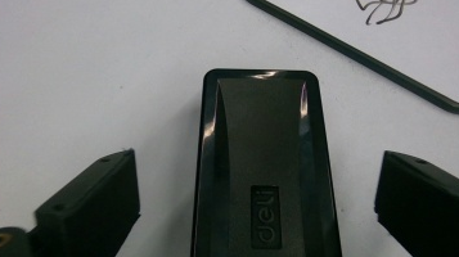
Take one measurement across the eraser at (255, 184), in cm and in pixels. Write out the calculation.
Actual size ≈ 4.9 cm
Edge pixels: (196, 184), (332, 184)
Apparent size = 332 - 196 = 136 px
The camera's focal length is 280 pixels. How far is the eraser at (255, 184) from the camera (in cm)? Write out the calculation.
Distance from the camera = focal length × actual size / apparent size = 280 × 4.9 / 136 = 10.1 cm
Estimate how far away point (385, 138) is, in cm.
14.0
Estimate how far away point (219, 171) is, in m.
0.102
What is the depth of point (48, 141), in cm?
14.0
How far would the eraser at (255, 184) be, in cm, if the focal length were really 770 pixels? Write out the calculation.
Distance from the camera = focal length × actual size / apparent size = 770 × 4.9 / 136 = 27.7 cm
